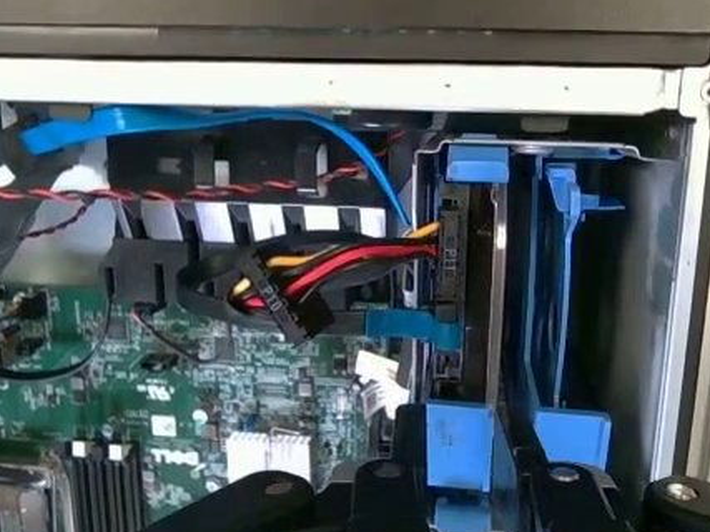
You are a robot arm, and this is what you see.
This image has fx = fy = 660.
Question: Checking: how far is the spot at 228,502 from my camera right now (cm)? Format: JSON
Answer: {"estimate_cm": 9.6}

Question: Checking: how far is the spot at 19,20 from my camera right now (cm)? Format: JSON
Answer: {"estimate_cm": 16.8}

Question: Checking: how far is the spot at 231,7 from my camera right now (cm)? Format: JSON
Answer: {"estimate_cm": 15.8}

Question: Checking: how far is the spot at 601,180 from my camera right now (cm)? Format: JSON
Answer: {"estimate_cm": 20.3}

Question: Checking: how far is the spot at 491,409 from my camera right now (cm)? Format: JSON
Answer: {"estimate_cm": 18.9}

